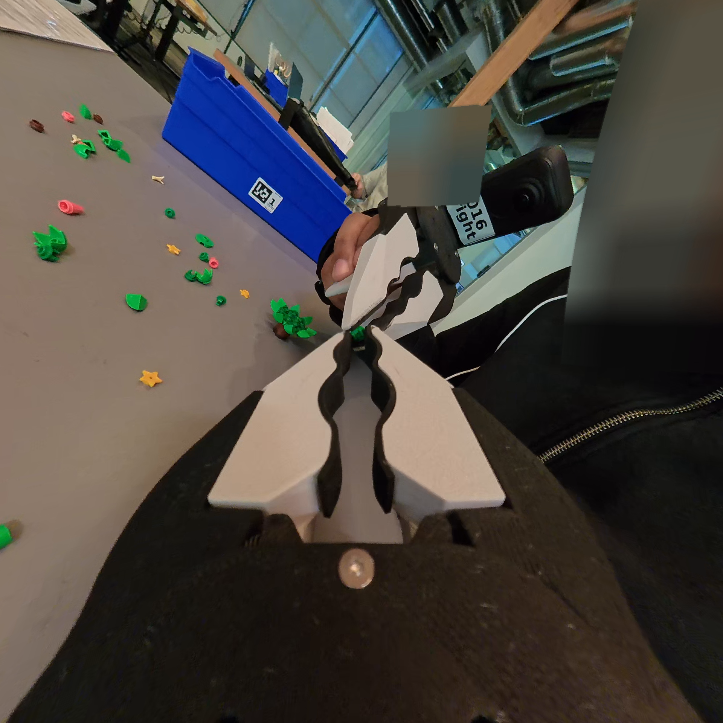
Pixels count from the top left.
[INFO] measured depth of the blue bin at <250, 156> (m): 0.411
[INFO] the surface at <109, 226> distance from lens (m): 0.216
[INFO] the small leafy plant build at <291, 319> vs the grey table at <78, 391> farther: small leafy plant build
[INFO] less depth (the surface at <537, 121> vs the surface at <397, 35>): surface at <537, 121>
